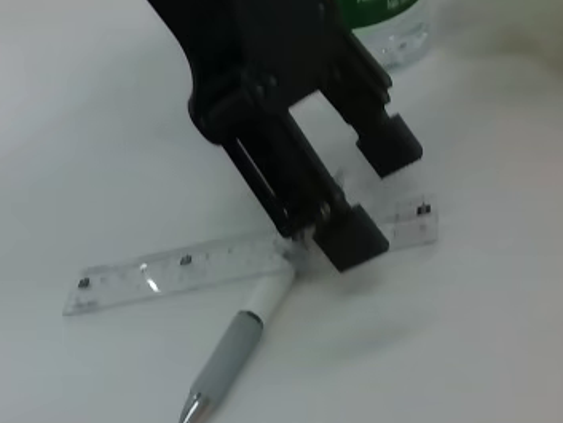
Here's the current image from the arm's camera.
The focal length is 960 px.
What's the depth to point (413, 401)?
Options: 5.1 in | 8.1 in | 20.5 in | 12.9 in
12.9 in

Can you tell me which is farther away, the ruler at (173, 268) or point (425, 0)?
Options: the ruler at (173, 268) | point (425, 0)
point (425, 0)

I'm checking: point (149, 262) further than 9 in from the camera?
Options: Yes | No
Yes

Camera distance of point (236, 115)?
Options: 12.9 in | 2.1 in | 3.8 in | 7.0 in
12.9 in

